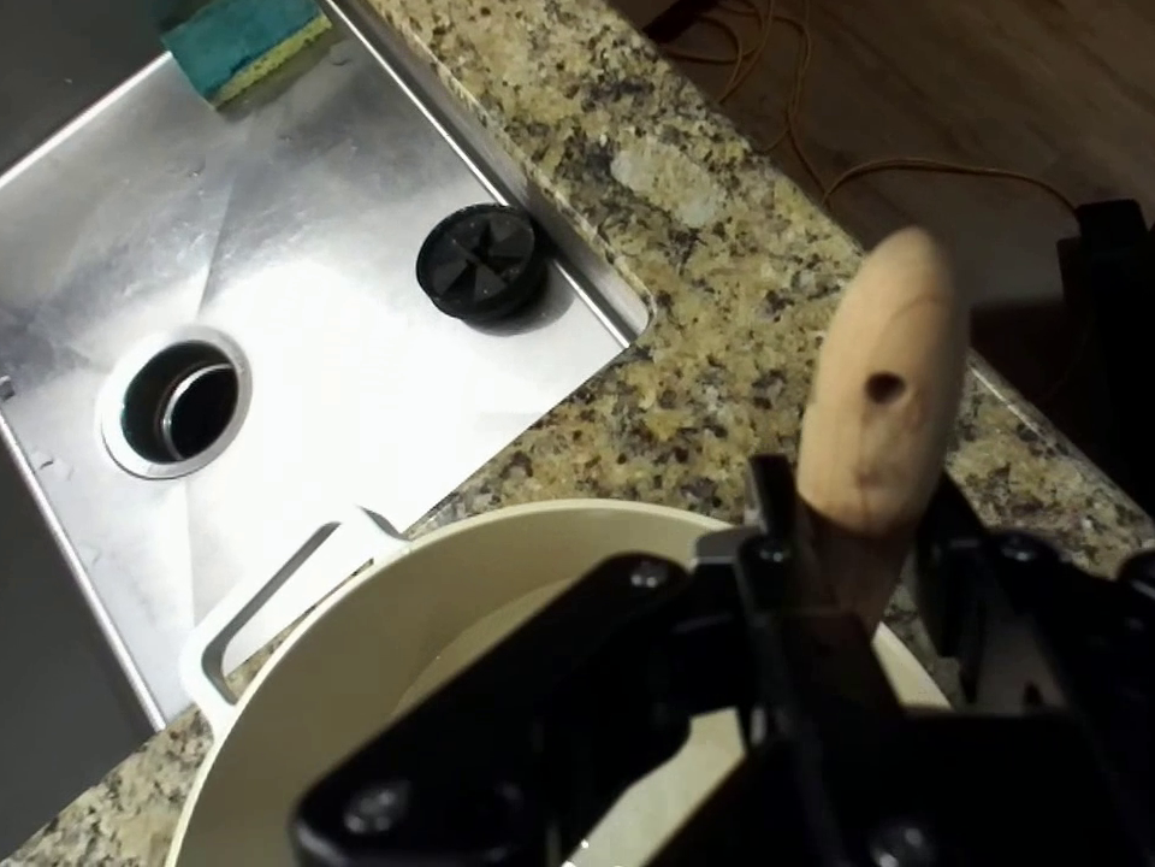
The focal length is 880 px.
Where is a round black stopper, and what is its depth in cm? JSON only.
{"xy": [481, 264], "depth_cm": 57.6}
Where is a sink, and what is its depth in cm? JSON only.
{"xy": [313, 302], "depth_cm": 62.5}
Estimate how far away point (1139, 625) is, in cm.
10.7
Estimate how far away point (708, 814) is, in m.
0.084
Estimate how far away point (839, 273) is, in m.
0.395
